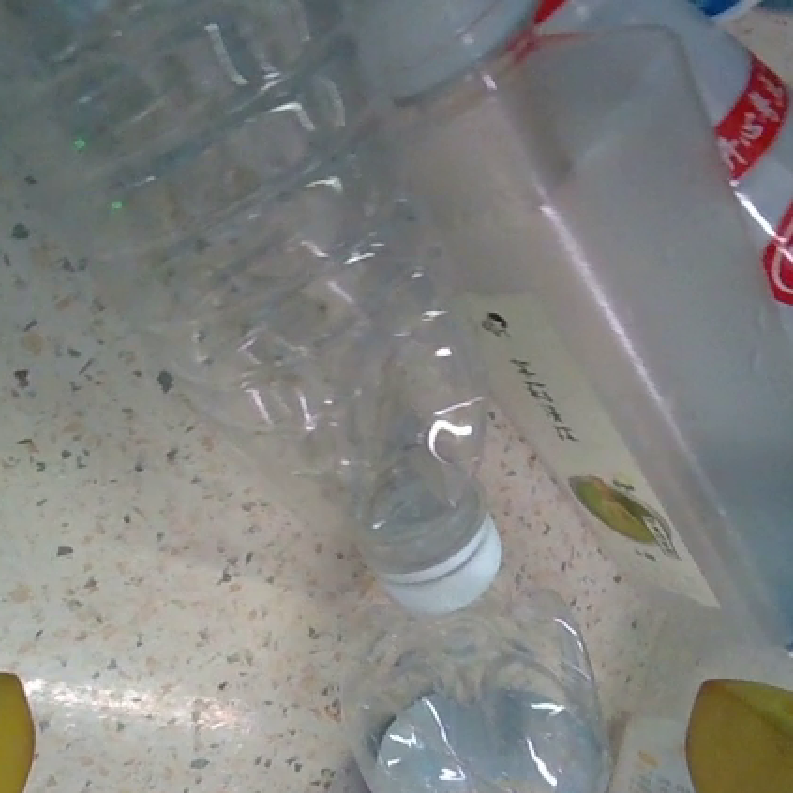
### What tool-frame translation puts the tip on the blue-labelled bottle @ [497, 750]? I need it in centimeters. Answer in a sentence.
Expressed in the hand's own frame, the displacement to the blue-labelled bottle @ [497, 750] is 3.1 centimetres right, 5.9 centimetres down and 4.5 centimetres forward.

